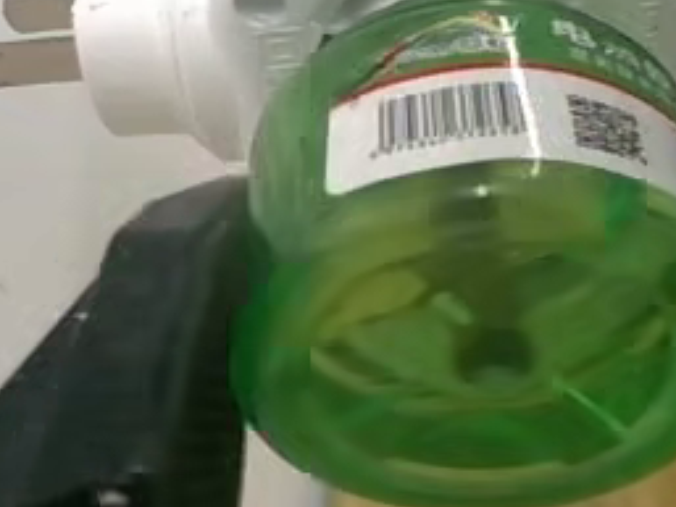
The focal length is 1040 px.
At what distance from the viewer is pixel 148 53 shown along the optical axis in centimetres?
11.6

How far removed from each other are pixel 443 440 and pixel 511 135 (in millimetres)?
29

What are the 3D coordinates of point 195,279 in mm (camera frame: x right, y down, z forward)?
(-10, 2, 77)

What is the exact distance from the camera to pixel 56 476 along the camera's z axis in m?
0.063

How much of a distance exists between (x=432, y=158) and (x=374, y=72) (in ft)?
0.044

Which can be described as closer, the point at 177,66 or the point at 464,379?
the point at 464,379

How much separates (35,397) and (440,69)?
0.037m

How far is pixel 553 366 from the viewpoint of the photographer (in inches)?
3.19

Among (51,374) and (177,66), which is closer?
(51,374)

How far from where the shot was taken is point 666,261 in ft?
0.238

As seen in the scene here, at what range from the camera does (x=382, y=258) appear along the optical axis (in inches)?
2.88

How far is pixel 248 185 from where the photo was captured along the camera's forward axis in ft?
0.297

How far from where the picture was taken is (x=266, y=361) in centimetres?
8.0

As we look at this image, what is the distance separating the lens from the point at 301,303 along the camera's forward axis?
0.076 meters

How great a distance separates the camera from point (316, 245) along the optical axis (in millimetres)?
74

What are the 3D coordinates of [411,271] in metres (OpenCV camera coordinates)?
(0.005, 0.001, 0.074)

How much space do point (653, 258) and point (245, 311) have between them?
0.031 m

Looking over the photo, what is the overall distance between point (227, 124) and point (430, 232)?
0.052m

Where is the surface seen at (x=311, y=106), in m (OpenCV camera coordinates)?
(-0.002, -0.012, 0.085)

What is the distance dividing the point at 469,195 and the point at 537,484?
0.110ft
